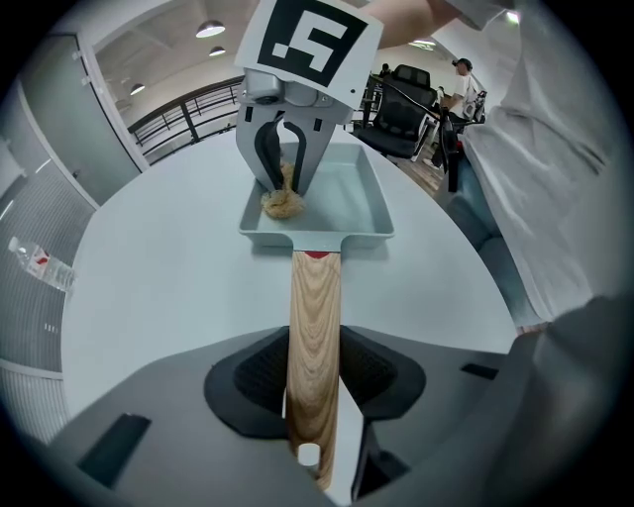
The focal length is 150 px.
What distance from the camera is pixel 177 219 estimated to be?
0.185 metres

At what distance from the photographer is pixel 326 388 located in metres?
0.070

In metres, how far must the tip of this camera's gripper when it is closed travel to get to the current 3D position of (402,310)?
0.088

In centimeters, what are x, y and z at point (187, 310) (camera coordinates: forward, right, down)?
(12.8, -13.7, 6.3)

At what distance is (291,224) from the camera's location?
0.182 meters

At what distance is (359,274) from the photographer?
155mm

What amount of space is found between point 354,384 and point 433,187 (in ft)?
5.223

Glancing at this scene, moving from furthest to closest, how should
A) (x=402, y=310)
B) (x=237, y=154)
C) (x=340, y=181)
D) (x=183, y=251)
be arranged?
(x=237, y=154) → (x=340, y=181) → (x=183, y=251) → (x=402, y=310)

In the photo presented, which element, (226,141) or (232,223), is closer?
(232,223)

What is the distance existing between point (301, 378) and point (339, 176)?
25.9 cm

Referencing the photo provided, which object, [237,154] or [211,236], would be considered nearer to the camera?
[211,236]

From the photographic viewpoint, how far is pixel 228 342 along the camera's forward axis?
12.0 centimetres

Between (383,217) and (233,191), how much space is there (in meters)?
0.221

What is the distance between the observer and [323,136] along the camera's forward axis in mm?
122

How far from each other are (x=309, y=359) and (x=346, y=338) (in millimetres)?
27

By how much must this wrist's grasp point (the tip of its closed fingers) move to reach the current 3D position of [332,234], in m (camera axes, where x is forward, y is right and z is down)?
(0.028, 0.009, -0.071)

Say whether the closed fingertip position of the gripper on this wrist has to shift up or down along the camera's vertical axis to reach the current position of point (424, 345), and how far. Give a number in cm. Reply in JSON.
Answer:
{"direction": "down", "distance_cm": 3.9}

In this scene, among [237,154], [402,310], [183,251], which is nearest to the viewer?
[402,310]

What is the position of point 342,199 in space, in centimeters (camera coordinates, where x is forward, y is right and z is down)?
(20.4, 4.0, -7.7)

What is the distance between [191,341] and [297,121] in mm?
238

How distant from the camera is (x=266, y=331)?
125 mm

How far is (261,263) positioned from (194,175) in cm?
26.0

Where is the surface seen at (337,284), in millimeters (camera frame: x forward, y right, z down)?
(105, 17, 23)

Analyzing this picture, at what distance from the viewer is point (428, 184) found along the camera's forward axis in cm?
108.3

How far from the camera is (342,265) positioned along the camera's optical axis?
159mm

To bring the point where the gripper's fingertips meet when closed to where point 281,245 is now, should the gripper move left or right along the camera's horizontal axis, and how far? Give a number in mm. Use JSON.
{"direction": "left", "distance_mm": 43}
